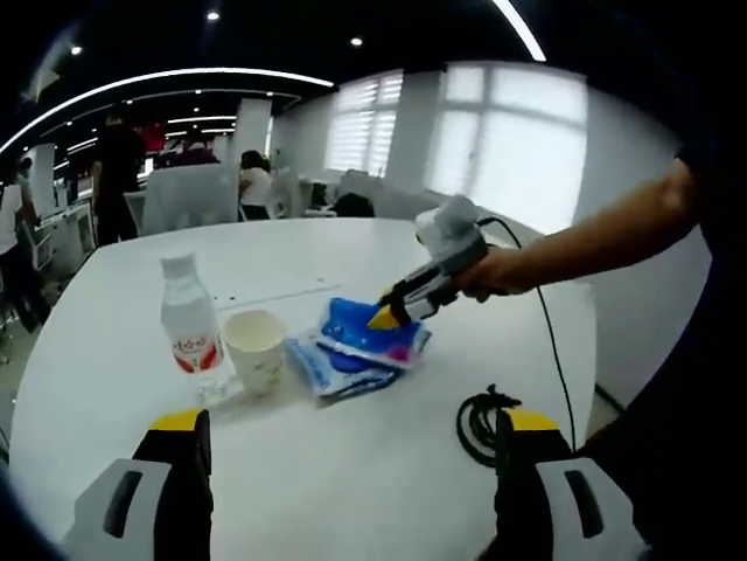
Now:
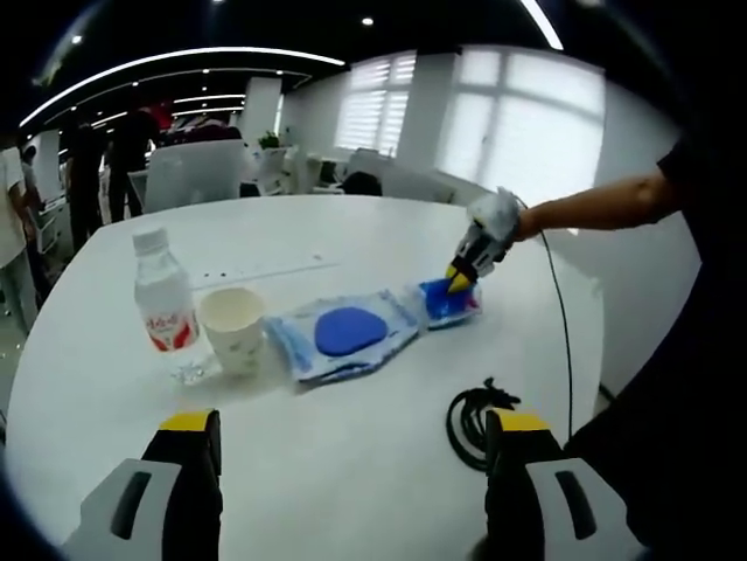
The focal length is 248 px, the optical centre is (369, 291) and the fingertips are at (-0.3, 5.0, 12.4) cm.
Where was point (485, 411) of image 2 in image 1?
[493, 412]
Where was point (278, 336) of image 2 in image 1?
[296, 355]
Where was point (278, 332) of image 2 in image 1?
[296, 351]
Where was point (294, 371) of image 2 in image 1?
[315, 387]
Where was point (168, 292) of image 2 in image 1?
[194, 314]
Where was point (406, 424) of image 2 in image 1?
[421, 431]
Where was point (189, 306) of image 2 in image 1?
[215, 328]
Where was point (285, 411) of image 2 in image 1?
[305, 425]
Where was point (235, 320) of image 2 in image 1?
[261, 341]
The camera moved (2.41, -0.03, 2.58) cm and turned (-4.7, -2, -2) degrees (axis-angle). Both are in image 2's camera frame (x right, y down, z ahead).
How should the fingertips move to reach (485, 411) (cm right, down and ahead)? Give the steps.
Same point in image 1: (493, 412)
Lens distortion: too large to triangulate
Estimated depth ≈ 25.1 cm
Right of the camera ≈ 14.0 cm
Down from the camera ≈ 14.5 cm
Offset = (right, down, depth) − fingertips = (14.0, 14.5, 25.1) − (-0.3, 5.0, 12.4) = (14.3, 9.5, 12.7) cm
Between the fingers? no
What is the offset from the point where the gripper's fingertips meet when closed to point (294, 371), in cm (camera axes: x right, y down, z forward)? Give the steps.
Same point in image 1: (315, 387)
Lens distortion: small
Without the rotation = (315, 387) rotated by (4.7, 2, 2) degrees = (322, 362)
Disparity in x = 322 − 294 = 28 px
Pixels from centre = 322 − 369 = -47 px
Depth = (focal length × move right − pixels from centre × move ahead) ÷ disparity = (248 × 2.41 − (-47) × 2.58) ÷ 28 = (597.68 − (-121.26)) ÷ 28 = 718.94 ÷ 28 = 25.7 cm
Right of the camera ≈ -8.3 cm
Down from the camera ≈ 8.9 cm
Offset = (right, down, depth) − fingertips = (-8.3, 8.9, 25.7) − (-0.3, 5.0, 12.4) = (-8.0, 3.9, 13.3) cm
Between the fingers? no
